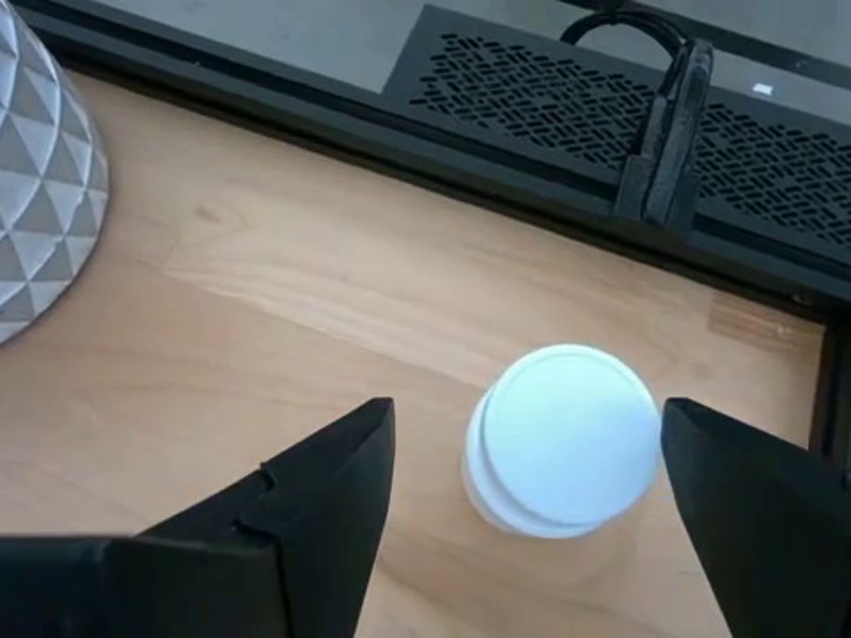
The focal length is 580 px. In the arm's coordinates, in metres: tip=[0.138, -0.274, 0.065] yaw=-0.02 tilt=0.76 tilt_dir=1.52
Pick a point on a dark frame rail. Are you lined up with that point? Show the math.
Dark frame rail: pixel (431, 169)
Spot straight below the gripper: (496, 475)
Error right in the picture ≈ -0.022 m
Error up in the picture ≈ 0.102 m
Picture right, in the arm's axes = (cos(yaw), sin(yaw)) = (cos(-0.02), sin(-0.02)) = (1.000, -0.020)
Picture up, in the arm's axes = (-sin(yaw), cos(yaw)) = (0.020, 1.000)
Move = error right × picture right + error up × picture up = -0.022 × (1.000, -0.020) + 0.102 × (0.020, 1.000) = (-0.020, 0.102) m
Goal = tip + move = (0.138, -0.274) + (-0.020, 0.102) = (0.118, -0.172) m
Length of the move = √((-0.020)² + 0.102²) = 0.104 m
Lined up (within 0.02 m)? 0.104 ≥ 0.02, so no
